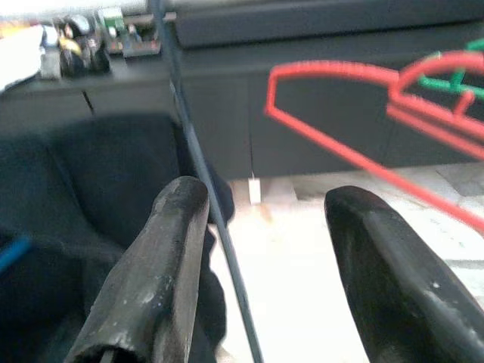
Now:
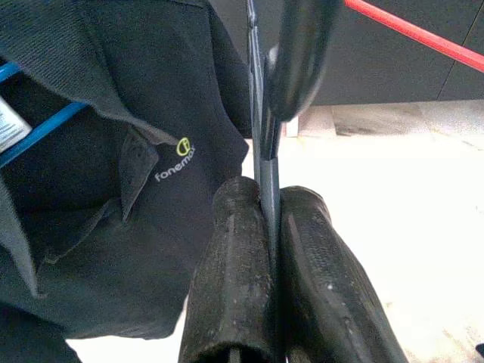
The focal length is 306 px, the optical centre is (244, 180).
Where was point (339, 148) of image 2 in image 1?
[301, 212]
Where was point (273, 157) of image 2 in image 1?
moved
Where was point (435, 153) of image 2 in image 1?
hidden
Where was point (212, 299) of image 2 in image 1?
on the gripper
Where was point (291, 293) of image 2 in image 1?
on the gripper
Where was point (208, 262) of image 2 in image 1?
on the gripper
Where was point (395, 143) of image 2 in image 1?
hidden
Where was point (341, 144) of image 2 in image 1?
[302, 208]
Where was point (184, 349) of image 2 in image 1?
on the gripper
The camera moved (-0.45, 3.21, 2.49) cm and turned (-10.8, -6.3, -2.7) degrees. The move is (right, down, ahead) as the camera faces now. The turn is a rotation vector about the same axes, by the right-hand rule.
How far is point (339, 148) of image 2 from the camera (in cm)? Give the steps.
Same point in image 1: (301, 212)
Lens distortion: small
Corrected for the turn = (301, 212) rotated by (10.8, 6.3, 2.7) degrees = (336, 158)
Shift in y = 158 − 148 = 10 px
Pixels from centre = 158 − 180 = -22 px
Depth = (focal length × move down − pixels from centre × move ahead) ÷ shift = (306 × 3.21 − (-22) × 2.49) ÷ 10 = (982.26 − (-54.78)) ÷ 10 = 1037.04 ÷ 10 = 103.7 cm
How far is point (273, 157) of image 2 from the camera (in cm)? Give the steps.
Same point in image 1: it moved, so can't triangulate
Depth ≈ 8.3 cm
